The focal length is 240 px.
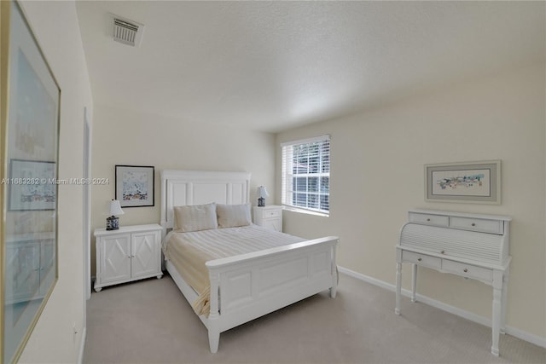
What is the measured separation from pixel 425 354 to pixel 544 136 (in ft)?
7.00

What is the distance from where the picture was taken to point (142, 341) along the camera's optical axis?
7.02 feet

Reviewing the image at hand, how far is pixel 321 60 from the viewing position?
211cm

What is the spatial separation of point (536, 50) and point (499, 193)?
48.6 inches

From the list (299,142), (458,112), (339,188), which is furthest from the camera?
(299,142)

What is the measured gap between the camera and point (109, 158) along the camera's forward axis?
3.46 m

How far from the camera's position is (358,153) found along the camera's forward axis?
3602 millimetres

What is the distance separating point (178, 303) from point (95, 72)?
8.45 feet

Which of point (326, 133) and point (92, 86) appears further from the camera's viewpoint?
point (326, 133)

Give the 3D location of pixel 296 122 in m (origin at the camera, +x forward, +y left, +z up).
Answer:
(4.27, -0.41, 1.04)

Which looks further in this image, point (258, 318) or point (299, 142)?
point (299, 142)

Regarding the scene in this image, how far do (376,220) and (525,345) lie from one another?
1.71 meters

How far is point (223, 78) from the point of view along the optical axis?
2.48m

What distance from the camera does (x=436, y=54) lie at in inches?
79.2

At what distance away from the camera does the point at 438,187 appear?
2.76m

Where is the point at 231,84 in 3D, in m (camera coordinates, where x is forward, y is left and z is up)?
(2.64, 0.45, 1.05)

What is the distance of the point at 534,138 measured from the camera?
2184mm

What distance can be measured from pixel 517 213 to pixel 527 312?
2.92ft

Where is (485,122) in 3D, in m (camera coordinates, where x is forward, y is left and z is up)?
(2.45, -2.14, 0.60)

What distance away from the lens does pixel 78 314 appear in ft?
5.68

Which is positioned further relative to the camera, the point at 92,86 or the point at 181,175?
the point at 181,175

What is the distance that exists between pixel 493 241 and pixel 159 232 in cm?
382

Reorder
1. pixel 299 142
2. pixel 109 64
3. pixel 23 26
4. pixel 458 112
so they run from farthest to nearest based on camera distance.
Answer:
1. pixel 299 142
2. pixel 458 112
3. pixel 109 64
4. pixel 23 26
